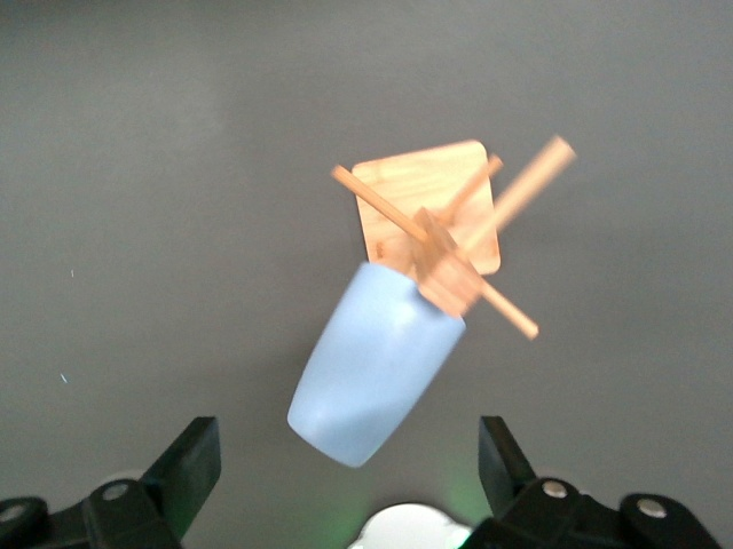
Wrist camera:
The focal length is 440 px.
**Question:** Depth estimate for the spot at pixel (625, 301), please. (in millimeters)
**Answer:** 557 mm from the camera.

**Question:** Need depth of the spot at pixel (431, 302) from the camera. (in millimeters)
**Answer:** 239 mm, roughly.

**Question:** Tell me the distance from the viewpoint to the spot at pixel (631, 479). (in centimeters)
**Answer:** It's roughly 61.2 cm from the lens.

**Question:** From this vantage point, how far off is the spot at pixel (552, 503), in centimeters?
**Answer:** Looks like 9.9 cm.

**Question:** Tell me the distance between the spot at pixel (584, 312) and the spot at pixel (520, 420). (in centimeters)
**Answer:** I'd say 17.0 cm.

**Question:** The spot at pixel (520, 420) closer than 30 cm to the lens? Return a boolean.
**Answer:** false

